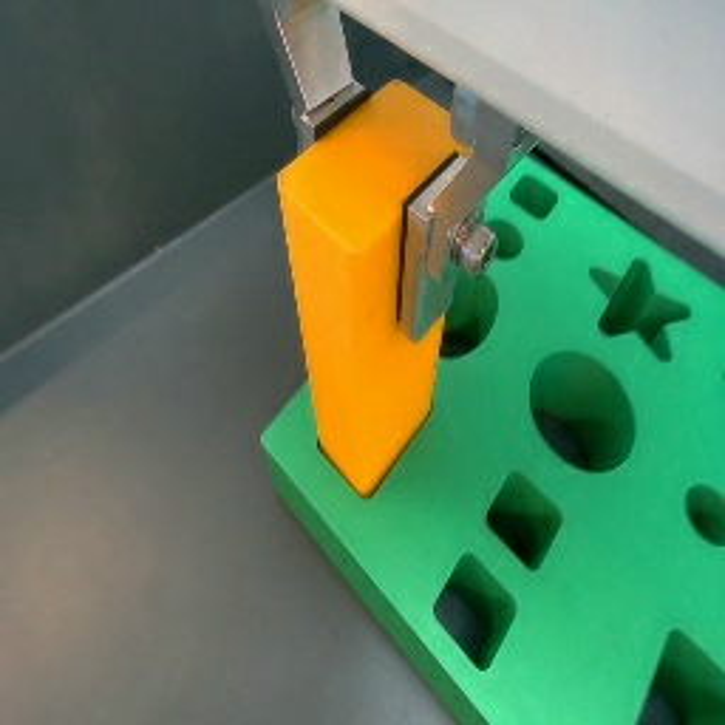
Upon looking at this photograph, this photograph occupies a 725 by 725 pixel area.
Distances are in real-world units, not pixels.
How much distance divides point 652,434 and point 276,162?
0.978ft

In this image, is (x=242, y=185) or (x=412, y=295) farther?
(x=242, y=185)

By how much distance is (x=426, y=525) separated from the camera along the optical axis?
198mm

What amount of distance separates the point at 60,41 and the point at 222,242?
12.8 cm

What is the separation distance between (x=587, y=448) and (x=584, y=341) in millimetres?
55

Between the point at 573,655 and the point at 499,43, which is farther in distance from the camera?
the point at 573,655

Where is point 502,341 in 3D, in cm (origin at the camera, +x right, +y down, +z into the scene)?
(8.0, -0.9, 24.0)

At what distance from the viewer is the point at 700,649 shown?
179 millimetres

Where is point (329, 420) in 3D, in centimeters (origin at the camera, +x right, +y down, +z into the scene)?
(-1.0, 1.7, 17.5)

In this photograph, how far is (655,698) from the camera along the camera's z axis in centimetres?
21.3

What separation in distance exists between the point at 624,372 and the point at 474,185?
174 mm

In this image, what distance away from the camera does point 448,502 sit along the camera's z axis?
0.203 m

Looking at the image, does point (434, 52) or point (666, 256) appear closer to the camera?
point (434, 52)

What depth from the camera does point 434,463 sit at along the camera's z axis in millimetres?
211

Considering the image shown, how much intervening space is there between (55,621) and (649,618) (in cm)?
28.1

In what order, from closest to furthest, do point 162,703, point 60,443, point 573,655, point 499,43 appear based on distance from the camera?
point 499,43, point 573,655, point 162,703, point 60,443

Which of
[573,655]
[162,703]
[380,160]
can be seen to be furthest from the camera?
[162,703]

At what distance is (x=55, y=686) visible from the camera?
213mm

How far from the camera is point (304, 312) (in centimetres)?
14.2

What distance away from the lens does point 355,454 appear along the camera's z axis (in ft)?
0.577

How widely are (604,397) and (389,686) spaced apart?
0.162 metres

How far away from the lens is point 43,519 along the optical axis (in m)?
0.246

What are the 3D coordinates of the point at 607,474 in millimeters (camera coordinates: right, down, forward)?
(121, 40, 209)
